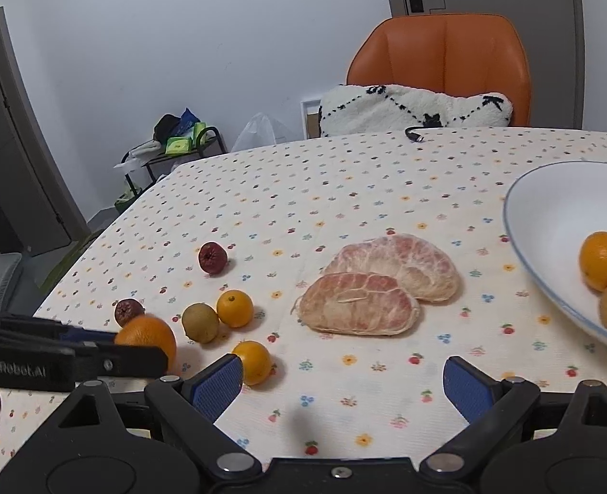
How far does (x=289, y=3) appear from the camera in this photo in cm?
139.7

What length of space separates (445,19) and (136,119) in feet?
6.184

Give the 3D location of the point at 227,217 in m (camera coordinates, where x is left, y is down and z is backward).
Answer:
(0.081, -0.032, -0.375)

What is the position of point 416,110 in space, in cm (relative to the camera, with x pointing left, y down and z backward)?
(-24.8, -31.4, -74.4)

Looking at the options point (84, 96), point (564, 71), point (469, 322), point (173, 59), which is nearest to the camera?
point (469, 322)

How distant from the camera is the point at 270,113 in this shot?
1774 mm

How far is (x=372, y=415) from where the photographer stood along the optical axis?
6.35 inches

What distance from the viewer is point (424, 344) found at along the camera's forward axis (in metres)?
0.187

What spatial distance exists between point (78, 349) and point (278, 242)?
195 millimetres

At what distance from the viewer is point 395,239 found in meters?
0.235

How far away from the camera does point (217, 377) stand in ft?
0.354

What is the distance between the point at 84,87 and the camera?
1.903 meters

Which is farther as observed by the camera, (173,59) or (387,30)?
(173,59)

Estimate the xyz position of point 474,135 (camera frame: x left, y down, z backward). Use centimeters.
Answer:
(-21.5, -14.6, -40.6)

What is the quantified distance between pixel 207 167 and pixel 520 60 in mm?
674

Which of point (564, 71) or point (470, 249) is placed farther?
point (564, 71)

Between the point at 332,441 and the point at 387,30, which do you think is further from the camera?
the point at 387,30

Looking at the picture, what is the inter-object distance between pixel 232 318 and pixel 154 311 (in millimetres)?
93

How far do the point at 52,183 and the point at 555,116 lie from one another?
10.681ft

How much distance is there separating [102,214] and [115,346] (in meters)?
2.868

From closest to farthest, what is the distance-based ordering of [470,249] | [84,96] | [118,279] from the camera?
1. [470,249]
2. [118,279]
3. [84,96]

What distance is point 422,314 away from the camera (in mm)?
205

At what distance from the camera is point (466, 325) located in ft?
0.616
